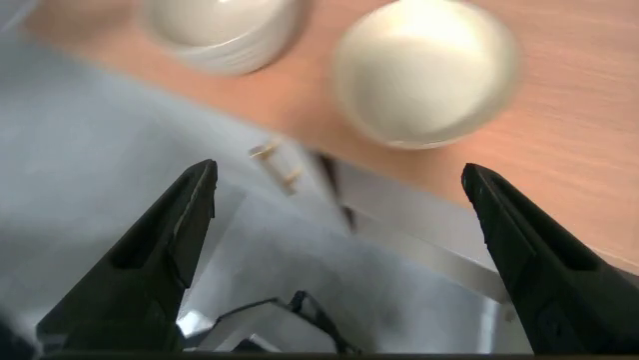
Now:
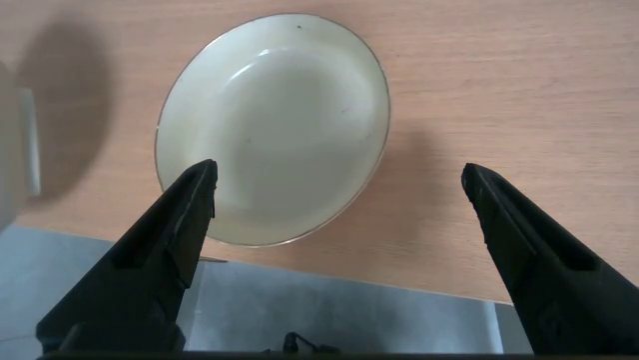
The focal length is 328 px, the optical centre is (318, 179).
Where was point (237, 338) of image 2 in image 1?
[245, 286]
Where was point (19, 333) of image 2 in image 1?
[98, 202]
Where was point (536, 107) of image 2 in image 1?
[621, 112]
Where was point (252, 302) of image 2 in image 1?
[269, 259]
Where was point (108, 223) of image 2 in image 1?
[264, 108]
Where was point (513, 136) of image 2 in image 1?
[596, 127]
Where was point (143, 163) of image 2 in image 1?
[299, 74]
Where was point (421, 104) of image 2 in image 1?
[530, 88]
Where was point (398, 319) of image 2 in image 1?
[398, 317]
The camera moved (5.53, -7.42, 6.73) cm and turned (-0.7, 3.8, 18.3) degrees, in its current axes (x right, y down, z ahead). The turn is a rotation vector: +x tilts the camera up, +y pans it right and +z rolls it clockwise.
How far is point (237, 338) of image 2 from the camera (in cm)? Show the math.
In image 1: (245, 286)
Lens distortion: small
Corrected for the turn = (245, 286) rotated by (0.7, -3.8, -18.3) degrees = (260, 304)
Disparity in y = 304 − 338 = -34 px
Pixels from centre = 304 − 179 = 125 px
Depth = (focal length × move down − pixels from centre × move ahead) / disparity = (328 × (-7.42) − 125 × 6.73) / (-34) = (-2433.76 − 841.25) / (-34) = -3275.01 / (-34) = 96.3 cm
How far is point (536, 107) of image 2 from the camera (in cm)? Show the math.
In image 1: (621, 112)
Lens distortion: small
Corrected for the turn = (621, 112) rotated by (0.7, -3.8, -18.3) degrees = (550, 28)
Disparity in y = 28 − 107 = -79 px
Pixels from centre = 28 − 179 = -151 px
Depth = (focal length × move down − pixels from centre × move ahead) / disparity = (328 × (-7.42) − (-151) × 6.73) / (-79) = (-2433.76 − (-1016.23)) / (-79) = -1417.53 / (-79) = 17.9 cm
